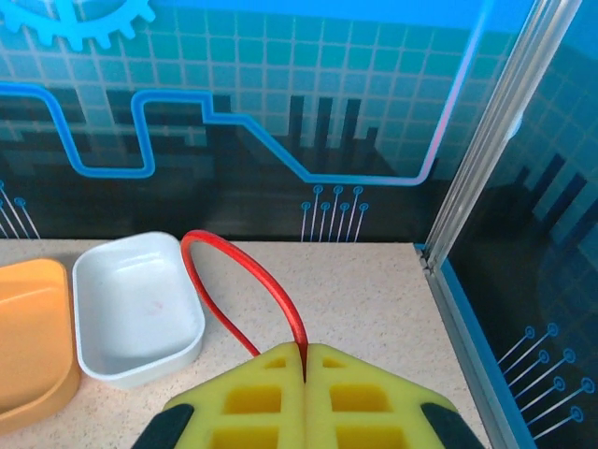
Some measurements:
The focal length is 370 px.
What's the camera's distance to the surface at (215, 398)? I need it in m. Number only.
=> 0.066
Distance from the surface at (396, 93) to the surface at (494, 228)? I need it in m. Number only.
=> 0.271
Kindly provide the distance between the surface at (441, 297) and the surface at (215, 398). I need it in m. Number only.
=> 0.669
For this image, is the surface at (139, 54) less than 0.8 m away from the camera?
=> Yep.
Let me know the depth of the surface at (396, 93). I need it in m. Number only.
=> 0.542
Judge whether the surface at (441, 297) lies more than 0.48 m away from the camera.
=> Yep.
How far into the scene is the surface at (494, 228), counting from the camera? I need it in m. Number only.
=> 0.594
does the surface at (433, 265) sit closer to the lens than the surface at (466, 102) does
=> Nope.
